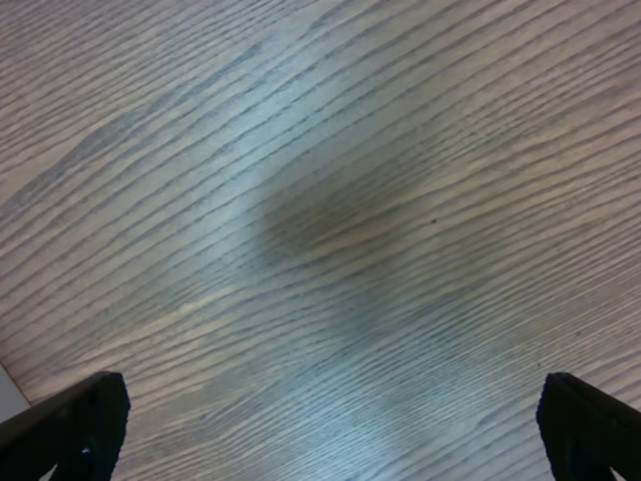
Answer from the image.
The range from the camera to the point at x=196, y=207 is 268 millimeters.
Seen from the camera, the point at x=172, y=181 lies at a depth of 264 millimeters.
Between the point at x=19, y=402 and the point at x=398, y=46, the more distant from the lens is the point at x=19, y=402.
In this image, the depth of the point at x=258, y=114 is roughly 258 millimeters.
